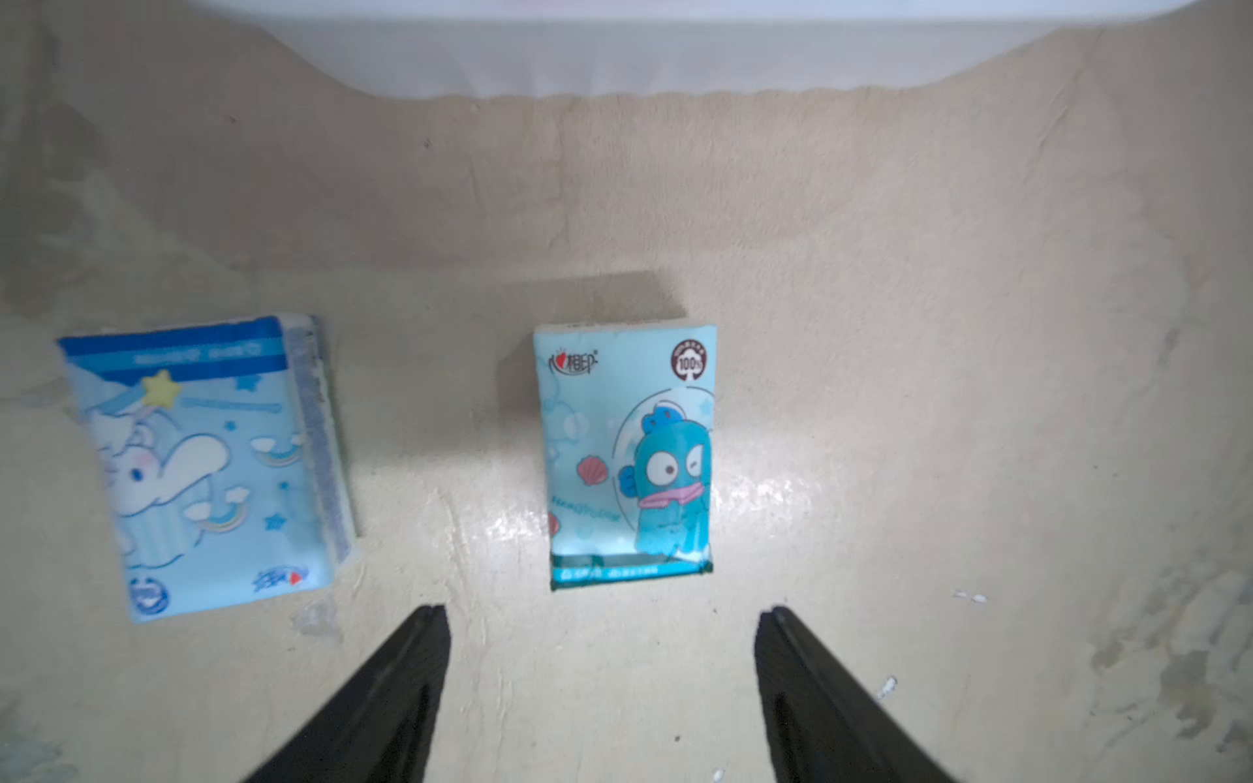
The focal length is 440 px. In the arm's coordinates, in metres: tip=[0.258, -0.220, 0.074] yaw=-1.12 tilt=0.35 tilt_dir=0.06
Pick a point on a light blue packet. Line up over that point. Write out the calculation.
Light blue packet: pixel (624, 376)
Where the gripper would land: (592, 552)
Offset right in the image ≈ 0.009 m
Offset up in the image ≈ 0.048 m
Image right, in the arm's axes = (cos(yaw), sin(yaw)) = (cos(-1.12), sin(-1.12)) = (0.436, -0.900)
Image up, in the arm's axes = (-sin(yaw), cos(yaw)) = (0.900, 0.436)
Move = offset right × image right + offset up × image up = 0.009 × (0.436, -0.900) + 0.048 × (0.900, 0.436) = (0.047, 0.013) m
Goal = tip + move = (0.258, -0.220) + (0.047, 0.013) = (0.305, -0.207) m
Distance to move = √(0.047² + 0.013²) = 0.049 m
Lined up to begin with (within 0.02 m)? 0.049 ≥ 0.02, so no
